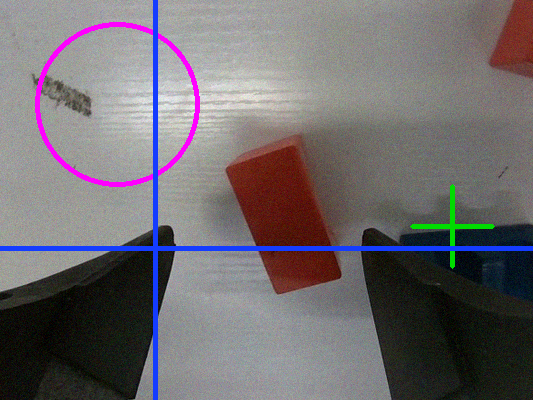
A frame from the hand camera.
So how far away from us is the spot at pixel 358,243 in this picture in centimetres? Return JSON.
{"estimate_cm": 17.1}
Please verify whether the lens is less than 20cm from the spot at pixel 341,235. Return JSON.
{"estimate": true}
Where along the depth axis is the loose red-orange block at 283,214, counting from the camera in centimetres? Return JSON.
{"estimate_cm": 13.9}
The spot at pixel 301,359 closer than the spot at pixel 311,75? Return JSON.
{"estimate": false}
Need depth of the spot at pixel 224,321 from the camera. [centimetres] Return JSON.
{"estimate_cm": 19.7}
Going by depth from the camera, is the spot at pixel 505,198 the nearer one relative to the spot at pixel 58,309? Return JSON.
{"estimate": false}
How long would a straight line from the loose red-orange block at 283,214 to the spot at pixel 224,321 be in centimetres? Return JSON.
{"estimate_cm": 8.9}
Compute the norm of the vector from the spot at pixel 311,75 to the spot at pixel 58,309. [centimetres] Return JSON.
{"estimate_cm": 12.4}
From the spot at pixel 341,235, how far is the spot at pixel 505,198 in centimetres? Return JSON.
{"estimate_cm": 7.4}
